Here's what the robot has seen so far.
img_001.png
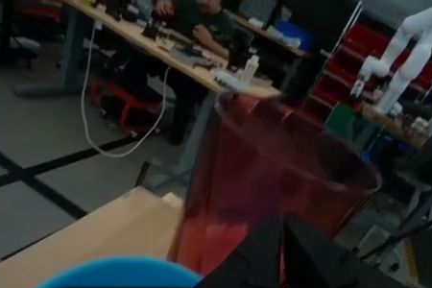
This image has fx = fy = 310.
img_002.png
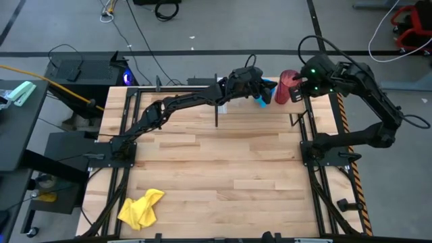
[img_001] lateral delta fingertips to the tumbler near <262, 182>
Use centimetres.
Left 0.7 cm.
